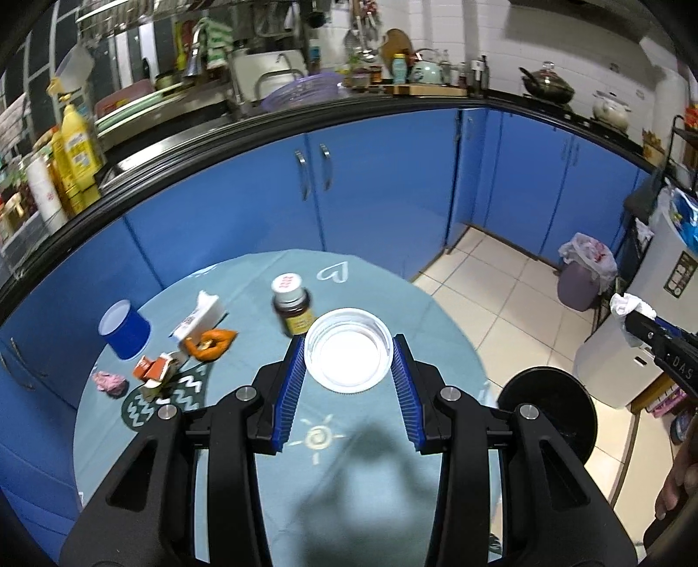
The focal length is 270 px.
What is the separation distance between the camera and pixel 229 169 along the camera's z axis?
404 mm

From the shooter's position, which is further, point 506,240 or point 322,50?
point 506,240

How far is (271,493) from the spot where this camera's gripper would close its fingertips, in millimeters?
170

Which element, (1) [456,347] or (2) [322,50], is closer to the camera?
(1) [456,347]

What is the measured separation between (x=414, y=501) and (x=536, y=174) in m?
1.406

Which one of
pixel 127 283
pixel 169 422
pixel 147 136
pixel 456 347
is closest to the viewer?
pixel 169 422

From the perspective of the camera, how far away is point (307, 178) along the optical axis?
535 millimetres

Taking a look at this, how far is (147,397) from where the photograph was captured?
0.233 meters

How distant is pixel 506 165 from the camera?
1116mm

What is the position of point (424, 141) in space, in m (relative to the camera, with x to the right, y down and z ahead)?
(0.251, -0.457, 0.775)

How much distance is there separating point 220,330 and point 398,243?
751 mm

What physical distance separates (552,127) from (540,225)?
0.530 metres

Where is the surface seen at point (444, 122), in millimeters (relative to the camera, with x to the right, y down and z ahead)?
(346, -572, 802)

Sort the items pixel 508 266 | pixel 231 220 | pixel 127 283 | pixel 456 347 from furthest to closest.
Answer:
pixel 508 266
pixel 231 220
pixel 127 283
pixel 456 347

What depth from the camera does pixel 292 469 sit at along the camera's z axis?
0.193m

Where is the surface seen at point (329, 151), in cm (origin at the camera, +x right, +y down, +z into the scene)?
(-4.1, -28.4, 54.0)

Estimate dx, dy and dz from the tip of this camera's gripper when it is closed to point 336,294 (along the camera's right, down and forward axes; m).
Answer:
(-0.015, -0.018, 0.222)

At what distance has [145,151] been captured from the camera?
0.587 m

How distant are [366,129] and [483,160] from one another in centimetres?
95.6

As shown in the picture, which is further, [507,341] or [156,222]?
[507,341]

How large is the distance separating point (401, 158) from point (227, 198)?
0.526 meters

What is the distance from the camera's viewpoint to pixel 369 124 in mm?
579

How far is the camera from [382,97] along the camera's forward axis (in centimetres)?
63.4

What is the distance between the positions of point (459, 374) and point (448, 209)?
1.051 meters

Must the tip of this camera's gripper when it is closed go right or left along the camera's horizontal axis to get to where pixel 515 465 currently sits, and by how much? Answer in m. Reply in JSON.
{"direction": "right", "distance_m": 0.045}

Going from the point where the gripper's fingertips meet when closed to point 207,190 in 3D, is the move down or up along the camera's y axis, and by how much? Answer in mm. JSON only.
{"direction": "up", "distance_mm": 188}

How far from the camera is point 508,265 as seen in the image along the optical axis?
4.087 feet
